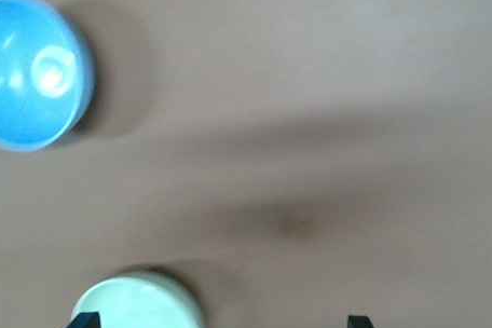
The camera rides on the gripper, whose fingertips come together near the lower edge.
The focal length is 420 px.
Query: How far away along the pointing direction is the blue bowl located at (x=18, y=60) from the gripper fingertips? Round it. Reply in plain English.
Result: 10 inches in the pointing direction.
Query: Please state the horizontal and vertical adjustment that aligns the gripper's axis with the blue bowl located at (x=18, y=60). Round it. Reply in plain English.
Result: The gripper should go 8 inches to the left and 5 inches up.
